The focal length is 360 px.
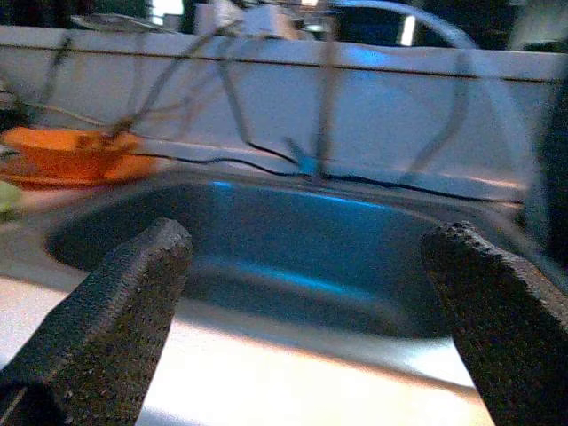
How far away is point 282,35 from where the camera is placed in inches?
22.98

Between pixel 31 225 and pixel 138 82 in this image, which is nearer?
pixel 31 225

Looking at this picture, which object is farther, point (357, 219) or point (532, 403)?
point (357, 219)

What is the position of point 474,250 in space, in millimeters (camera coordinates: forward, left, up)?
(80, -44, -9)

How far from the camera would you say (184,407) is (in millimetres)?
172

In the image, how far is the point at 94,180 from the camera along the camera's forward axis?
524 mm

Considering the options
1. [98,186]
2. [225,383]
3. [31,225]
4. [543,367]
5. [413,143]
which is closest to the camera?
[543,367]

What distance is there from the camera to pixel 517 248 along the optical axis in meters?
0.413

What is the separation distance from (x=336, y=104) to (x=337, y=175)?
0.408ft

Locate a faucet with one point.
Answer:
(429,19)

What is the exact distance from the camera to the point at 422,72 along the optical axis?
1.813 feet

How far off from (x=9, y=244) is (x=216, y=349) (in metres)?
0.242

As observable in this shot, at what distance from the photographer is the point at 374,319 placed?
551 millimetres

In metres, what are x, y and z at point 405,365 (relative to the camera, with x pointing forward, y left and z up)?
(0.210, -0.073, -0.092)

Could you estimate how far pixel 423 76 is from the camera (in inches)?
21.84

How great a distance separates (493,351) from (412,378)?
0.480 ft

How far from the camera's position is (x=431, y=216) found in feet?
1.669

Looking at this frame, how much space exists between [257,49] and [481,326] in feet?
2.013
